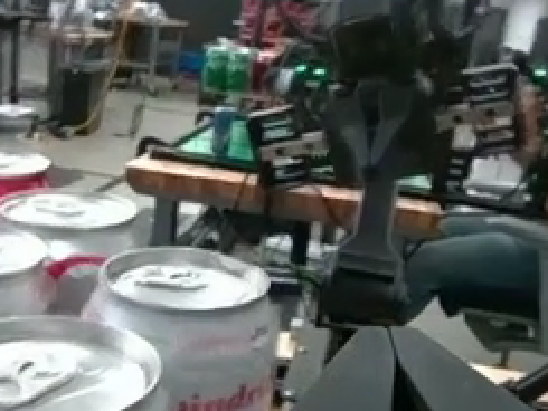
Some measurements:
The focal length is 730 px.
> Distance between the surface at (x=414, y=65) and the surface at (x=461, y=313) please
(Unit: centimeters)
169.7
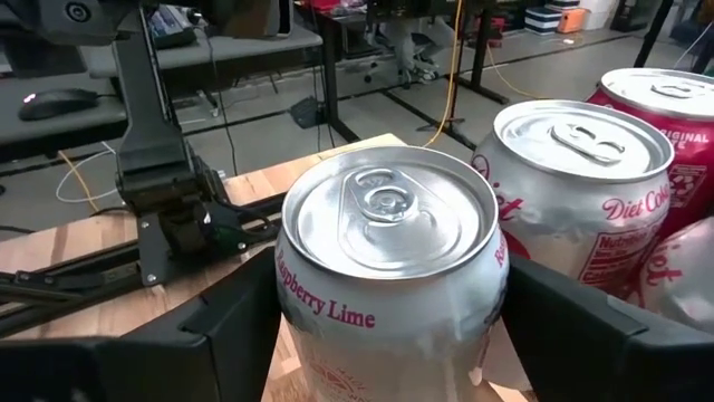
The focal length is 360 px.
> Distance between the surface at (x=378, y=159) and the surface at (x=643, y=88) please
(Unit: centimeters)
13.3
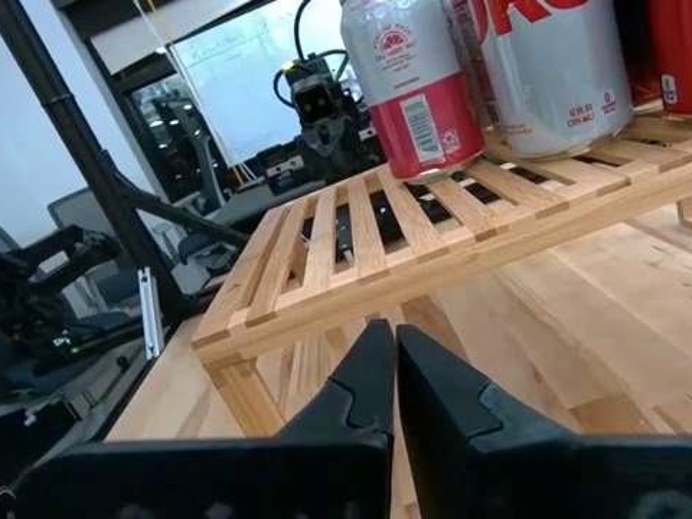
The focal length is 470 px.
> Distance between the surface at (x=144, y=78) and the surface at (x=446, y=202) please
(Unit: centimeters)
410.1
